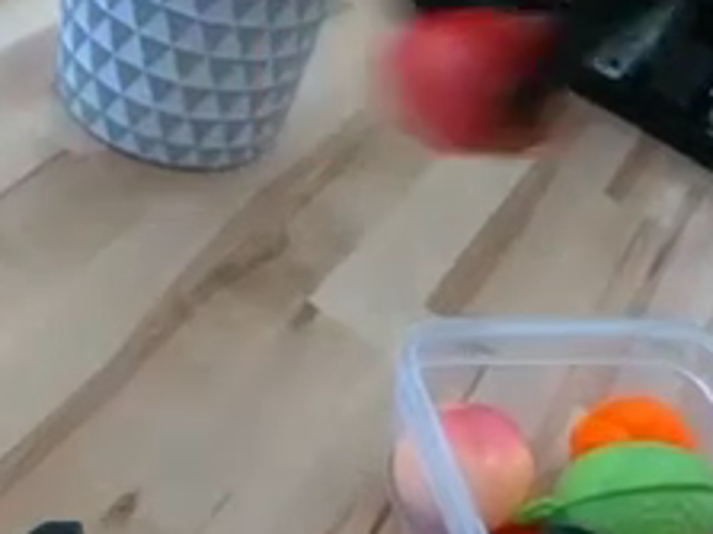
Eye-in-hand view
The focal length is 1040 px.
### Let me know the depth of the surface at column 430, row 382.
49.3 cm.

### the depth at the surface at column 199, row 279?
48.5 cm.

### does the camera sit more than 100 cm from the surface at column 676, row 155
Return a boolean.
False

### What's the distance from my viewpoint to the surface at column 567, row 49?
28.7 cm.

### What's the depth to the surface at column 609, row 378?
54.3 cm.

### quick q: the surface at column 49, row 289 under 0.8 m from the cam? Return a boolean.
True

